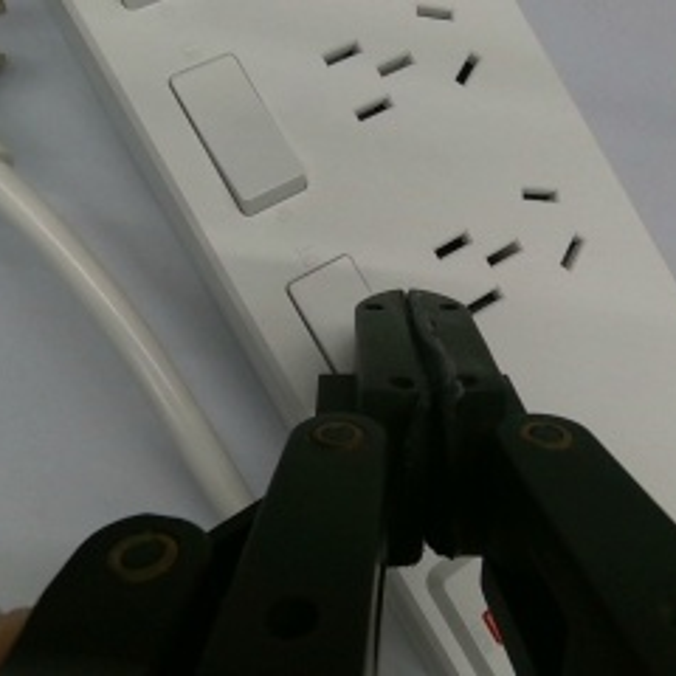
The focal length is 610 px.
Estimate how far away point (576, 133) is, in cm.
13.1
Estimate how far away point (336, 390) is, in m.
0.087
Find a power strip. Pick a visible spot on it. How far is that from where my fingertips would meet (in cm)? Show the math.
Where the fingertips would meet: pixel (418, 349), depth ≈ 11.2 cm
Power strip: pixel (361, 142), depth ≈ 12.0 cm
Forward = object depth - fingertip depth = 12.0 - 11.2 = 0.8 cm
Right of the fingertips ≈ -1.0 cm
Down from the fingertips ≈ -4.0 cm
Total distance = √(forward² + right² + down²) = √(0.8² + (-1.0)² + (-4.0)²) = 4.2 cm
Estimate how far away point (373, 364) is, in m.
0.082
